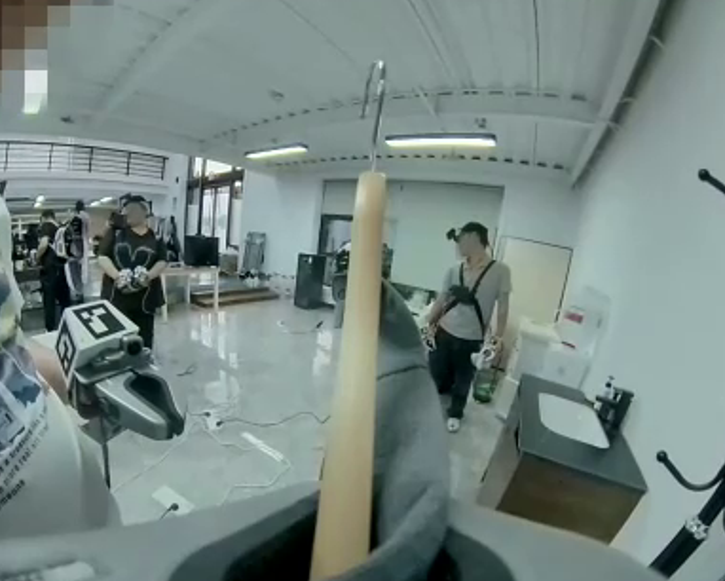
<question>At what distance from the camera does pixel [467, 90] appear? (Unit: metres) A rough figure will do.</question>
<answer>Estimated at 2.44 m.</answer>
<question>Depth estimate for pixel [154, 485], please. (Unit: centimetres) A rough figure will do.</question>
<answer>109 cm or so.</answer>
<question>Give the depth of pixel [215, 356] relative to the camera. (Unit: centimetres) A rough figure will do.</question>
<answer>About 274 cm.</answer>
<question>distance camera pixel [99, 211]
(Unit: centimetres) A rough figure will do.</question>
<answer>Roughly 441 cm.</answer>
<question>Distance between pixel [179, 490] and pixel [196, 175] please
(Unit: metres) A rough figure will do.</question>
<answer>Around 5.94 m, point to point.</answer>
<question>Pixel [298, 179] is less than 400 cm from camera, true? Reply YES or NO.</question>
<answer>NO</answer>
